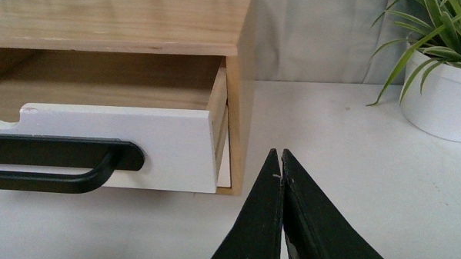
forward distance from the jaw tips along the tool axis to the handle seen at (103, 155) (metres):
0.095
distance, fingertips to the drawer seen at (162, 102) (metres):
0.270
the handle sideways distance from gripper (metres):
left 0.115
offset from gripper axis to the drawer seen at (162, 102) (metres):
left 0.105 and down 0.121
